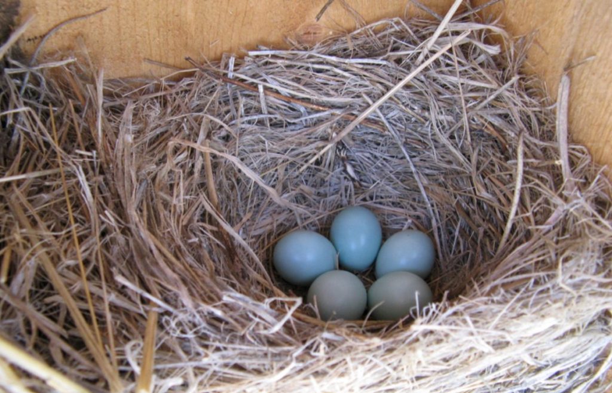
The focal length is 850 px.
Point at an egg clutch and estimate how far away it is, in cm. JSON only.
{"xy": [354, 258], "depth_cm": 29.0}
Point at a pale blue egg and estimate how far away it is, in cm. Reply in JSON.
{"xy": [398, 295], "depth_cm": 26.2}
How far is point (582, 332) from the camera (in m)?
0.238
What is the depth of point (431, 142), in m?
0.297
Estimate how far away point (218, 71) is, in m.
0.298
